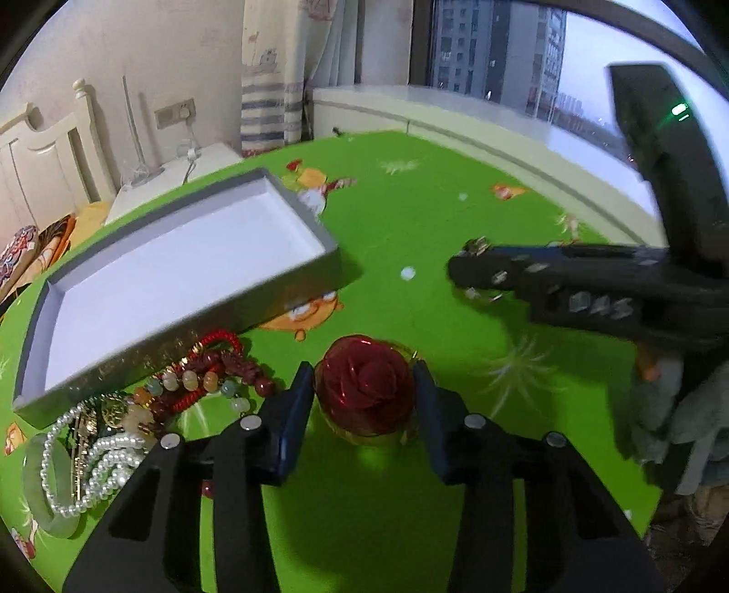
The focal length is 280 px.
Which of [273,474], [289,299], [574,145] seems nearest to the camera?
[273,474]

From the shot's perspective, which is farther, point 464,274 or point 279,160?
point 279,160

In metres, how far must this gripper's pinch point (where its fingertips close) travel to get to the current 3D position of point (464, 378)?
0.05

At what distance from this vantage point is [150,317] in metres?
0.15

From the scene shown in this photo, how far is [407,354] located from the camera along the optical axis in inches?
5.56

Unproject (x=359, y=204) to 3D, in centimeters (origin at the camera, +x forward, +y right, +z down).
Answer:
(24.4, -0.4, -8.7)

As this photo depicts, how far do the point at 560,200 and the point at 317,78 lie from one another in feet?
2.34

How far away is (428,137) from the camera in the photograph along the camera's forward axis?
41.5 centimetres

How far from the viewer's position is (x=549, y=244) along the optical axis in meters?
0.21

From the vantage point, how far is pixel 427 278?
180 mm

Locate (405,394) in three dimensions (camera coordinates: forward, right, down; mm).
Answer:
(100, 16, 35)

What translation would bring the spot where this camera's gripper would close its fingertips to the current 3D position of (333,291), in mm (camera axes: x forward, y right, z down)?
(40, -18, -40)

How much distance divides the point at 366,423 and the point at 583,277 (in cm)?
8.4

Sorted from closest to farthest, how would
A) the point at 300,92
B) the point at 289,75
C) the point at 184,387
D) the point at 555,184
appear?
the point at 184,387
the point at 555,184
the point at 289,75
the point at 300,92

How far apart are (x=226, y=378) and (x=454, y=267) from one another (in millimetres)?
128

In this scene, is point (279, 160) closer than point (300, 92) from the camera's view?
Yes

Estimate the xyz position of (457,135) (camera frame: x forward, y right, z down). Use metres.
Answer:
(0.367, 0.146, -0.257)

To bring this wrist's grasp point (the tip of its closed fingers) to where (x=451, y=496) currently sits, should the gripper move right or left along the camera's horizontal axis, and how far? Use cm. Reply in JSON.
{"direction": "right", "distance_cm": 3.8}

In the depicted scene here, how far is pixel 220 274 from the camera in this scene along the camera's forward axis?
0.18m

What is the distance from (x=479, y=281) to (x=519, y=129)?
34.9 centimetres

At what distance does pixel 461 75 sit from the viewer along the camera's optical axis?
2.181ft

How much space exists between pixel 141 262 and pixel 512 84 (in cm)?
97.3

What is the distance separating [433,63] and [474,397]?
3.461 ft

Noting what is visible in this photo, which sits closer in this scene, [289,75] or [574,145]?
[574,145]

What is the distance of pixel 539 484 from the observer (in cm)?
5.3

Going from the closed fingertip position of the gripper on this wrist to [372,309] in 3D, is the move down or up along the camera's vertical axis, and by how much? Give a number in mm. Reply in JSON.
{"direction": "up", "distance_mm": 29}

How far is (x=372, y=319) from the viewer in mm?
157
